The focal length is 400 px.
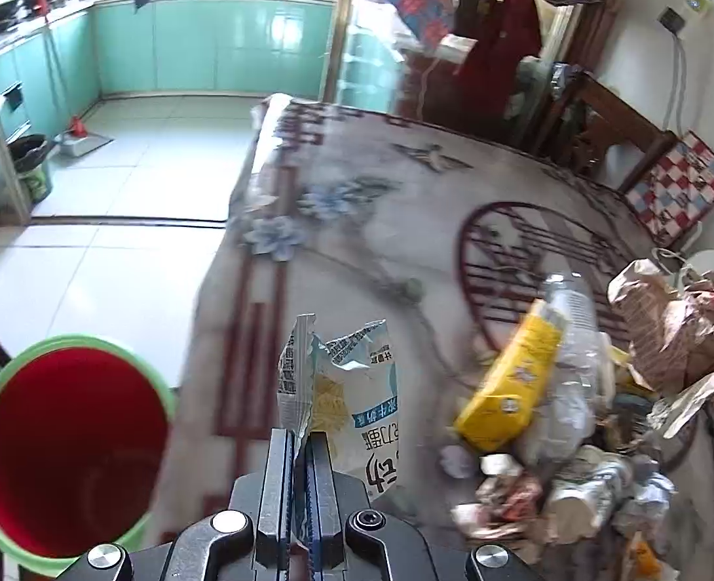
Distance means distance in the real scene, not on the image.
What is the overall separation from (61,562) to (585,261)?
70.8 cm

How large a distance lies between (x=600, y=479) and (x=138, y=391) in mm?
451

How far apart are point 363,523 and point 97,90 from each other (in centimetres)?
294.7

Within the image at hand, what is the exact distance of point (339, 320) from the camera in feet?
1.128

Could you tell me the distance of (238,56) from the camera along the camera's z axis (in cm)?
214.0

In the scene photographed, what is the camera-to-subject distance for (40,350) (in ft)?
1.045

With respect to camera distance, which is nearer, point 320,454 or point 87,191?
point 320,454

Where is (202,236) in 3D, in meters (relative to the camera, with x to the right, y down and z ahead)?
(-0.567, -0.211, 1.413)

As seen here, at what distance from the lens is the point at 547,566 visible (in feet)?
0.767

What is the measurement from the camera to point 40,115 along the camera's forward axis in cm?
142.5

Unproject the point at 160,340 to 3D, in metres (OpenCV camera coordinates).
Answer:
(-0.583, 0.143, 1.091)

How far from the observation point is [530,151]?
116.8cm

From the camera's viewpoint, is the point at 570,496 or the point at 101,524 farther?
the point at 101,524

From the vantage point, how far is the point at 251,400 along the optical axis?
0.903 ft

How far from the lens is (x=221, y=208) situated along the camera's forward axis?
1541mm

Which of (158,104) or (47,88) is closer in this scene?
(47,88)

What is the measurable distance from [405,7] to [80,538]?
4.333 ft
